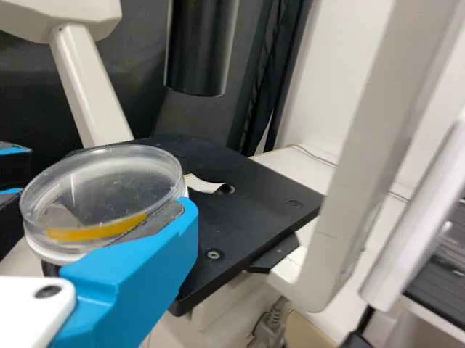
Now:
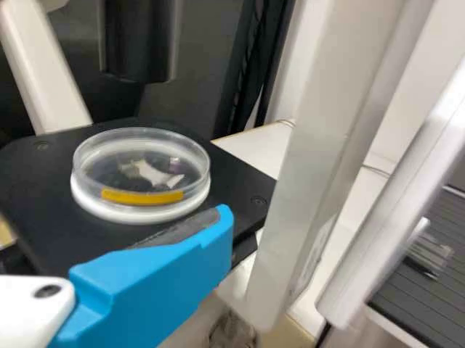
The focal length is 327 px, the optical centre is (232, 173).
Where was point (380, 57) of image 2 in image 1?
[427, 61]
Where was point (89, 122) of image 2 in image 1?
[131, 138]
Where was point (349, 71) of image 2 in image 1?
[401, 73]
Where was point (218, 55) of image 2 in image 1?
[230, 85]
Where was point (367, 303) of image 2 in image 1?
[403, 293]
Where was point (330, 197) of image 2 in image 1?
[381, 182]
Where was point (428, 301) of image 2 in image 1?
[458, 293]
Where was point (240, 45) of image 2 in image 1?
[250, 75]
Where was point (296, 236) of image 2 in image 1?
[351, 219]
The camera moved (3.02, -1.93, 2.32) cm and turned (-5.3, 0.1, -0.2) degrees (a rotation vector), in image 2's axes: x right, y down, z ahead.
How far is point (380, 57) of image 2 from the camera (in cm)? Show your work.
Same point in image 1: (427, 61)
Lens distortion: small
With the camera's turn undone = (427, 61) rotated by (5.3, -0.1, 0.2) degrees = (434, 27)
Disparity in x = 434 - 380 = 54 px
Pixels from centre = 434 - 232 = 202 px
Depth = (focal length × move right - pixels from centre × move ahead) / disparity = (327 × 3.02 - 202 × 2.32) / 54 = (987.54 - 468.64) / 54 = 518.9 / 54 = 9.6 cm
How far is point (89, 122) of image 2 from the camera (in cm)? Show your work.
Same point in image 1: (131, 138)
Lens distortion: small
With the camera's turn undone = (131, 138) rotated by (5.3, -0.1, 0.2) degrees = (129, 107)
Disparity in x = 129 - 89 = 40 px
Pixels from centre = 129 - 232 = -103 px
Depth = (focal length × move right - pixels from centre × move ahead) / disparity = (327 × 3.02 - (-103) × 2.32) / 40 = (987.54 - (-238.96)) / 40 = 1226.5 / 40 = 30.7 cm
